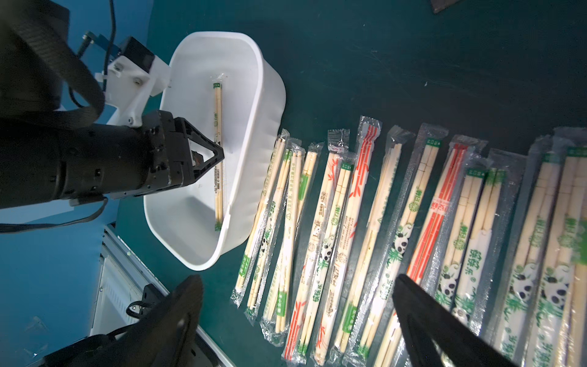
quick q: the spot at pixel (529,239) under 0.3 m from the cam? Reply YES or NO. YES
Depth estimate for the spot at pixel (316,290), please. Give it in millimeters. approx. 223 mm
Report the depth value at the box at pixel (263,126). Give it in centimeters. approx. 21.5 cm
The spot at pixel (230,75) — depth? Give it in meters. approx. 0.298 m
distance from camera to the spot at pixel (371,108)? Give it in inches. approx. 8.1 in
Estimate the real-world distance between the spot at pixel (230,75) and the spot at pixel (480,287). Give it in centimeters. approx. 34.8 cm
